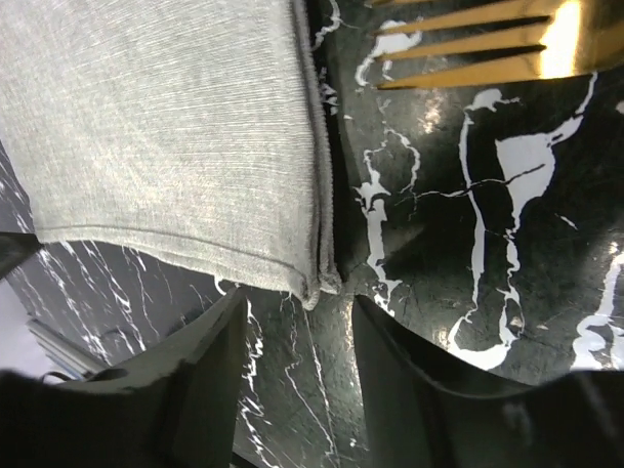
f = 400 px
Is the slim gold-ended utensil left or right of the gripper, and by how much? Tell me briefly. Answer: About 2.4 inches right, I think.
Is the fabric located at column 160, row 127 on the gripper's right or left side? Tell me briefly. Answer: Should be left.
